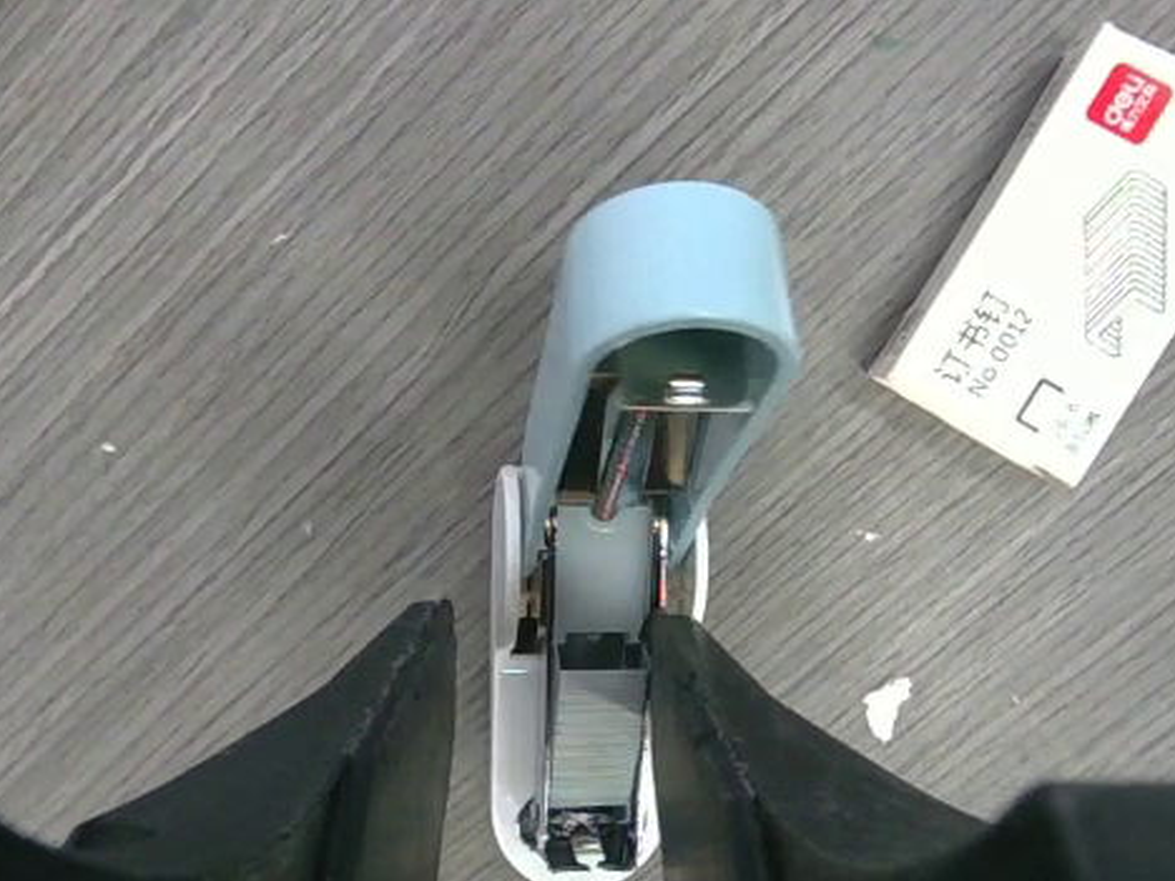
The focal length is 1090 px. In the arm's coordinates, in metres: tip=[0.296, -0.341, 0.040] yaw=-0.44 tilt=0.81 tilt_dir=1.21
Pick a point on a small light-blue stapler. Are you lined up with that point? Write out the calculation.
Small light-blue stapler: pixel (646, 372)
Where the gripper would land if lowered straight down: (549, 636)
Error right in the picture ≈ 0.014 m
Error up in the picture ≈ 0.033 m
Picture right, in the arm's axes = (cos(yaw), sin(yaw)) = (cos(-0.44), sin(-0.44)) = (0.905, -0.426)
Picture up, in the arm's axes = (-sin(yaw), cos(yaw)) = (0.426, 0.905)
Move = error right × picture right + error up × picture up = 0.014 × (0.905, -0.426) + 0.033 × (0.426, 0.905) = (0.027, 0.024) m
Target = tip + move = (0.296, -0.341) + (0.027, 0.024) = (0.323, -0.317) m
Distance to move = √(0.027² + 0.024²) = 0.036 m
Lined up (within 0.02 m)? 0.036 ≥ 0.02, so no
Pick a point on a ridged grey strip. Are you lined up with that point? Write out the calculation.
Ridged grey strip: pixel (598, 739)
Where the gripper would land if lowered straight down: (549, 636)
Error right in the picture ≈ 0.007 m
Error up in the picture ≈ -0.015 m
Picture right, in the arm's axes = (cos(yaw), sin(yaw)) = (cos(-0.44), sin(-0.44)) = (0.905, -0.426)
Picture up, in the arm's axes = (-sin(yaw), cos(yaw)) = (0.426, 0.905)
Move = error right × picture right + error up × picture up = 0.007 × (0.905, -0.426) + (-0.015) × (0.426, 0.905) = (0.000, -0.017) m
Target = tip + move = (0.296, -0.341) + (0.000, -0.017) = (0.296, -0.358) m
Distance to move = √(0.000² + (-0.017)²) = 0.017 m
Lined up (within 0.02 m)? 0.017 < 0.02, so yes
